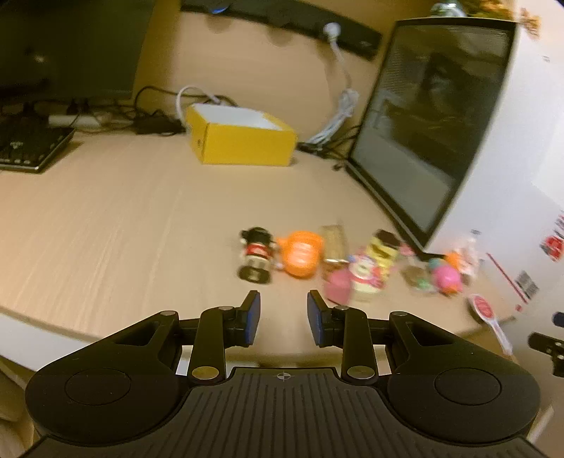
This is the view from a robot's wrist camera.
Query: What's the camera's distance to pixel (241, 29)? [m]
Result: approximately 0.510 m
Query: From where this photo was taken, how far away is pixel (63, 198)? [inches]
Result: approximately 10.7 in
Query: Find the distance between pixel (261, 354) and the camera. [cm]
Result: approximately 20.3 cm
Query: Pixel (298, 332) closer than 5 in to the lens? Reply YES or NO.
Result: NO
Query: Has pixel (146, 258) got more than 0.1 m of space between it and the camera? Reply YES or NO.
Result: YES
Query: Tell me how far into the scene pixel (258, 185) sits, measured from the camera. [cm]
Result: approximately 45.7 cm
